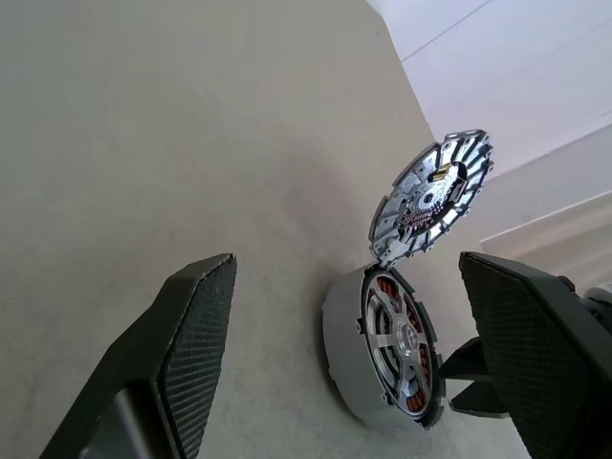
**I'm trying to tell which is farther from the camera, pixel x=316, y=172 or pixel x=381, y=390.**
That's pixel x=316, y=172.

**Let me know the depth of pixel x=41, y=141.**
Around 12.2 cm.

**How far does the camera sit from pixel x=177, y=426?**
Depth: 6.3 cm.

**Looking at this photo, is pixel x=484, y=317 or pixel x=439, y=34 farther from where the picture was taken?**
That's pixel x=439, y=34.

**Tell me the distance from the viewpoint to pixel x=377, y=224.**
I'd say 19.9 cm.

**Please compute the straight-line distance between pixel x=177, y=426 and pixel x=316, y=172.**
Estimated: 22.2 cm.

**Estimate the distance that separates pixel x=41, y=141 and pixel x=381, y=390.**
The distance is about 17.2 cm.

